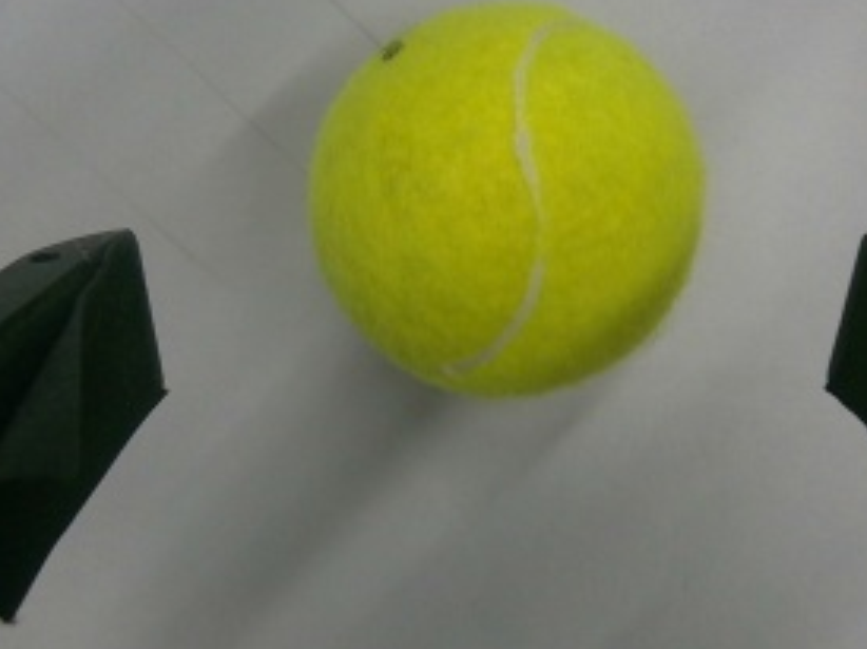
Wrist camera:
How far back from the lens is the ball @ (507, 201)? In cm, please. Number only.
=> 9.3
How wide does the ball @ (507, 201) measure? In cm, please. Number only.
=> 6.1
